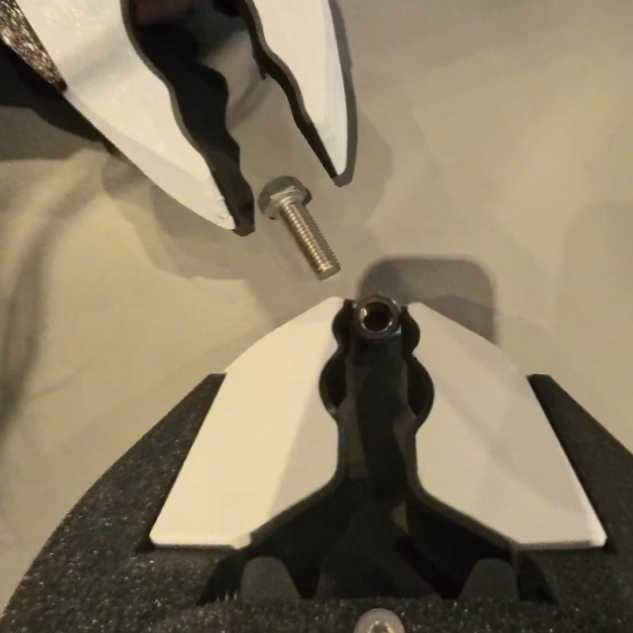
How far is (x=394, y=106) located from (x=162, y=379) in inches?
5.55

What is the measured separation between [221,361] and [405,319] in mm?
69

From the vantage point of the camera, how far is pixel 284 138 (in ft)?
0.602

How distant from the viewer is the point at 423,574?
12.2 centimetres

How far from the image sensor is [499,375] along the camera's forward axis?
0.088 meters

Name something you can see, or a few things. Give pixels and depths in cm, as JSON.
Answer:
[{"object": "bolt", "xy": [302, 232], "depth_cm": 15.7}, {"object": "nut", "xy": [377, 321], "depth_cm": 14.6}]

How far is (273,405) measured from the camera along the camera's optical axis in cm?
8.7

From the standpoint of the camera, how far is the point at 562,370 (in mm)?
137

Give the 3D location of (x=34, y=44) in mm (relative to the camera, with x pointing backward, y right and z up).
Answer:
(-129, -72, 70)

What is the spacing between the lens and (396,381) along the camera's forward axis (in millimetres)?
143

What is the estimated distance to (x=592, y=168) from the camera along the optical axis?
162mm

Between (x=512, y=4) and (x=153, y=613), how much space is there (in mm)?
255

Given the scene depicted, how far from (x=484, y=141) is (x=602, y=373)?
102 mm

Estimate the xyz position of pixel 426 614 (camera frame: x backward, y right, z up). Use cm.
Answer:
(-4.7, 1.3, -3.5)

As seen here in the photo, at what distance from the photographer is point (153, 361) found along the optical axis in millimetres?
156
